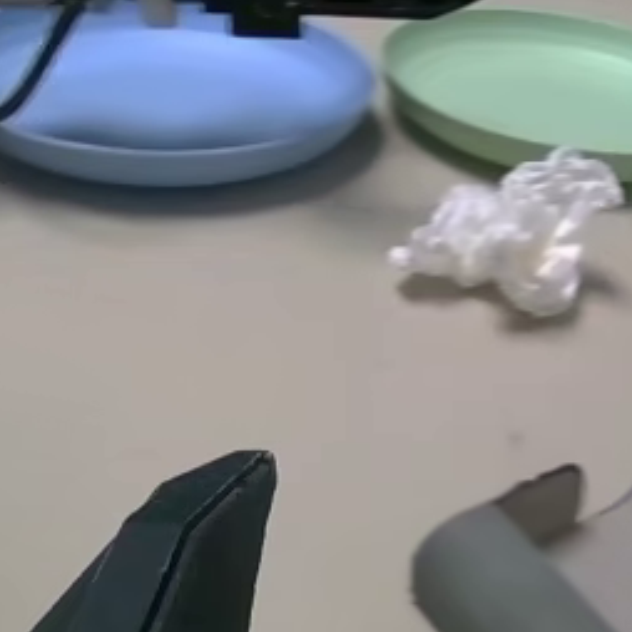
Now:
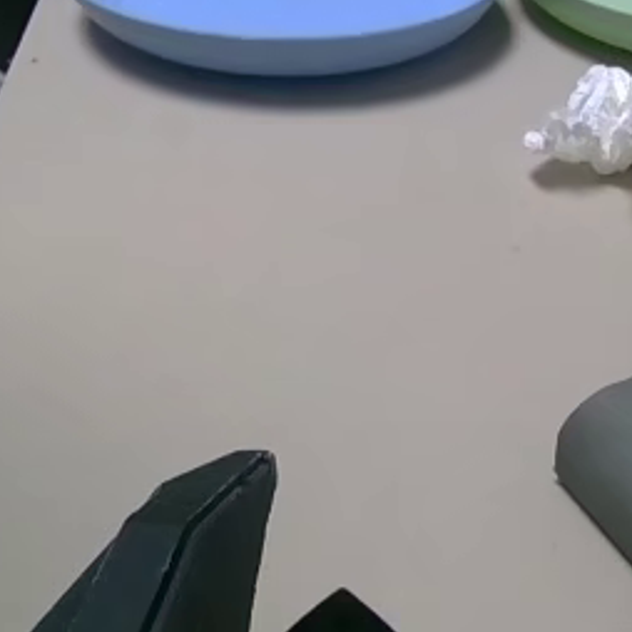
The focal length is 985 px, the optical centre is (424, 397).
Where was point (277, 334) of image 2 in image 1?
[143, 455]
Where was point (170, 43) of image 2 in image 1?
[43, 153]
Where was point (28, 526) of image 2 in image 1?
out of view
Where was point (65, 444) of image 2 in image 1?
out of view
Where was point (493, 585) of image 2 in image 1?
out of view
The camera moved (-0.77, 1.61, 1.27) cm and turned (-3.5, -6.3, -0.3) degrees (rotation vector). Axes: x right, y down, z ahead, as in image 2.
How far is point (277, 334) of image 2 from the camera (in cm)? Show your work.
Match in image 1: (143, 455)
Lens distortion: small
Without the rotation = (143, 455) rotated by (3.5, 6.3, 0.3) degrees = (257, 393)
Shift in y = 393 − 334 = 59 px
Pixels from centre = 393 − 397 = -4 px
Depth = (focal length × move down − pixels from centre × move ahead) / shift = (985 × 1.61 − (-4) × 1.27) / 59 = (1585.85 − (-5.08)) / 59 = 1590.93 / 59 = 27.0 cm
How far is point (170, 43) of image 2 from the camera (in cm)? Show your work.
Match in image 1: (43, 153)
Lens distortion: small
Without the rotation = (43, 153) rotated by (3.5, 6.3, 0.3) degrees = (159, 96)
Shift in y = 96 − 43 = 53 px
Pixels from centre = 96 − 397 = -301 px
Depth = (focal length × move down − pixels from centre × move ahead) / shift = (985 × 1.61 − (-301) × 1.27) / 53 = (1585.85 − (-382.27)) / 53 = 1968.12 / 53 = 37.1 cm
